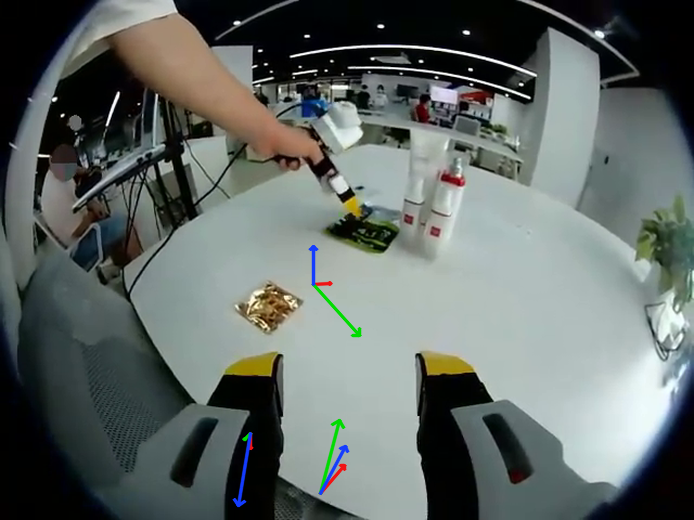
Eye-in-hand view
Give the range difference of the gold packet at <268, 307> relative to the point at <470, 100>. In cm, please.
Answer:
approximately -356.8 cm
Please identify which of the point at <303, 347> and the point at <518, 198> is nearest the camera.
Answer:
the point at <303, 347>
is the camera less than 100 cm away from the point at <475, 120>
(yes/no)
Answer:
no
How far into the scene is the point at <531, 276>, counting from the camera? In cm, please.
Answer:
approximately 31.5 cm
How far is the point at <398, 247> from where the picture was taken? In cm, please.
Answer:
approximately 37.1 cm
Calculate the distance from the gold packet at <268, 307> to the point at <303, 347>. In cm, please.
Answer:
approximately 7.3 cm
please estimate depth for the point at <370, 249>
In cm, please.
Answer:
approximately 36.2 cm
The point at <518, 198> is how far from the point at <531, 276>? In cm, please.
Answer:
approximately 46.7 cm
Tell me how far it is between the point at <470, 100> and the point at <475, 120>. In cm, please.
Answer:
approximately 189.2 cm
